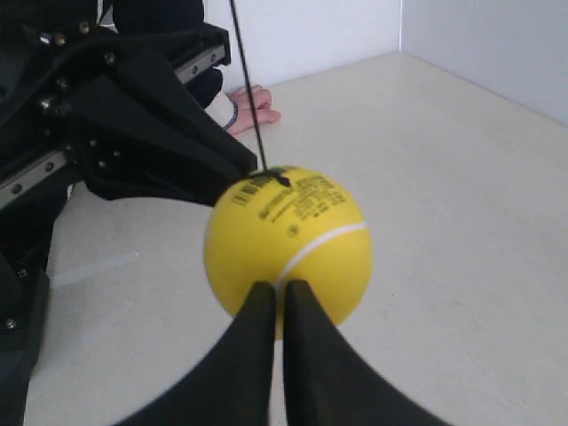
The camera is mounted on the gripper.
L/R offset from the fingertips to the ball at (288, 244) (m; use signs: + is right) = 0.002
Hand cam up/down from the gripper's centerline for the ball at (288, 244) = up
